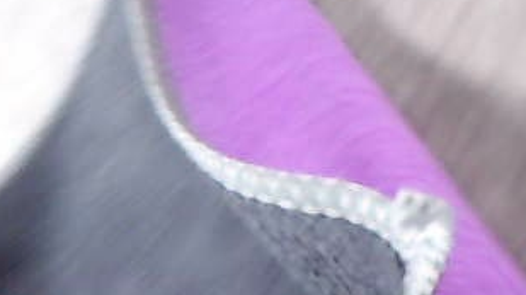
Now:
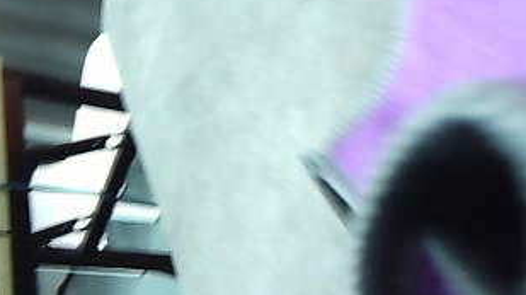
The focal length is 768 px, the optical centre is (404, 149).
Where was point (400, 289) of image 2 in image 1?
on the gripper
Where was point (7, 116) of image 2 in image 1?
out of view
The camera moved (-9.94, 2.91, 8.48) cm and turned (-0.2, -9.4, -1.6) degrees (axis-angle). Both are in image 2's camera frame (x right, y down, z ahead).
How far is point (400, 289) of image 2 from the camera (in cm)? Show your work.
Same point in image 1: it moves with the camera, so can't triangulate
Depth by eye ≈ 9.5 cm
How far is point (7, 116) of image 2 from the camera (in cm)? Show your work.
Same point in image 1: out of view, so can't triangulate
Depth by eye ≈ 116.6 cm
